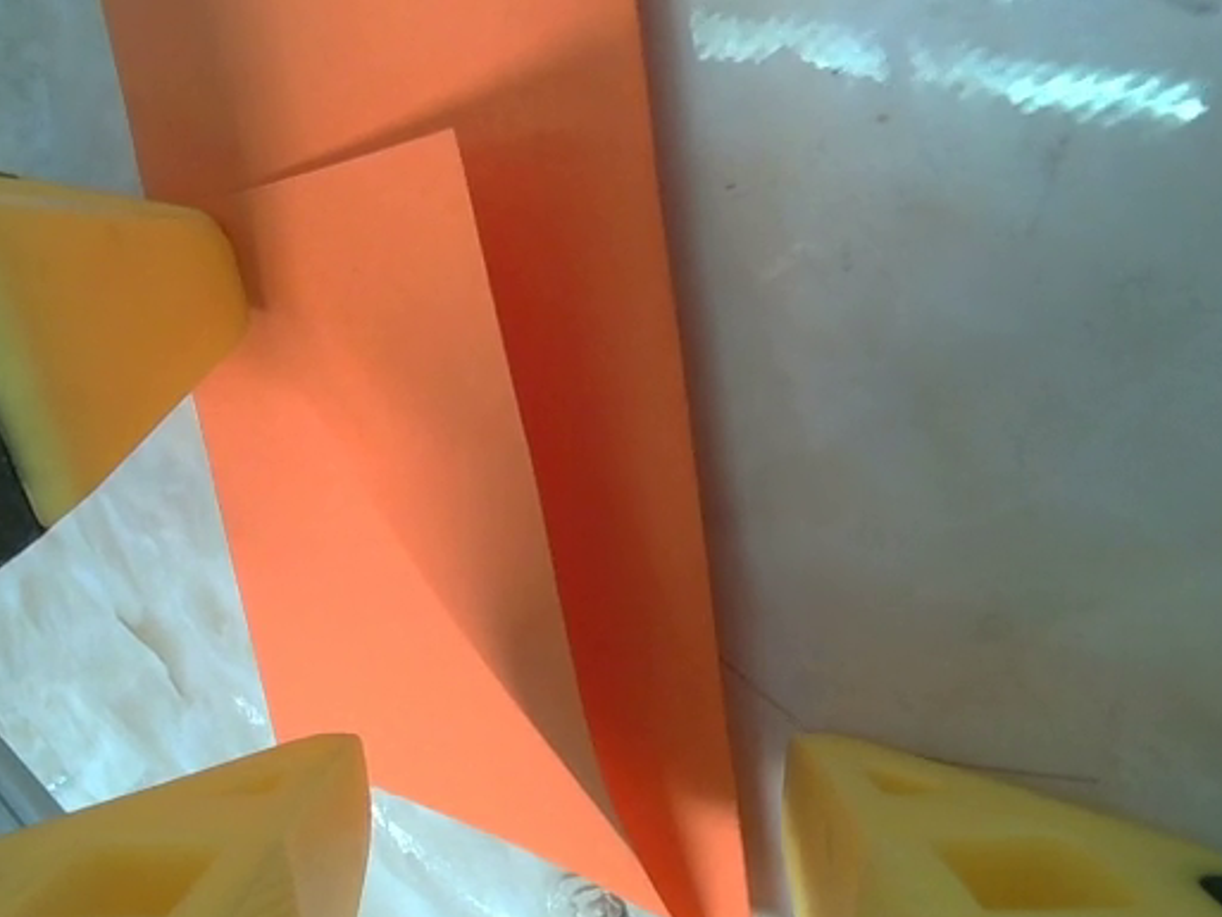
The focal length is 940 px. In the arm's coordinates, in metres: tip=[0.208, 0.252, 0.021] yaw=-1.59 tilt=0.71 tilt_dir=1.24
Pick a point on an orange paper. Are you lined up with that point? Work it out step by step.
Orange paper: at (320, 3)
Where the gripper would land if lowered straight down: (638, 732)
Gap right in the picture ≈ -0.044 m
Gap up in the picture ≈ 0.078 m
Picture right, in the arm's axes = (cos(yaw), sin(yaw)) = (cos(-1.59), sin(-1.59)) = (-0.019, -1.000)
Picture up, in the arm's axes = (-sin(yaw), cos(yaw)) = (1.000, -0.019)
Move = gap right × picture right + gap up × picture up = -0.044 × (-0.019, -1.000) + 0.078 × (1.000, -0.019) = (0.079, 0.043) m
Goal = tip + move = (0.208, 0.252) + (0.079, 0.043) = (0.287, 0.295) m
Distance to move = √(0.079² + 0.043²) = 0.090 m
Lined up (within 0.02 m)? 0.090 ≥ 0.02, so no
